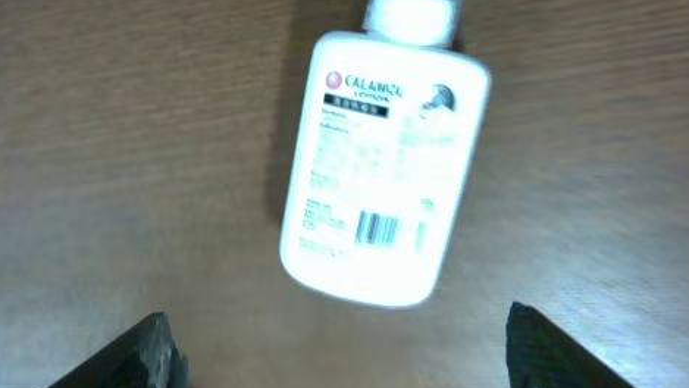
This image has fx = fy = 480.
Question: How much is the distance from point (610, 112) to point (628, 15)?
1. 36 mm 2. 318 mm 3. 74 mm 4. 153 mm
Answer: 1

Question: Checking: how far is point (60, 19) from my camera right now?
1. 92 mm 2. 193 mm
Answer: 2

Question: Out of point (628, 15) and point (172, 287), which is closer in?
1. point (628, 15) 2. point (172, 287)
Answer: 1

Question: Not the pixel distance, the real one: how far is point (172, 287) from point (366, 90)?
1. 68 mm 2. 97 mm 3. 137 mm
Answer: 3

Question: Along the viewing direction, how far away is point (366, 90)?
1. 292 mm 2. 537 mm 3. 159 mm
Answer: 3

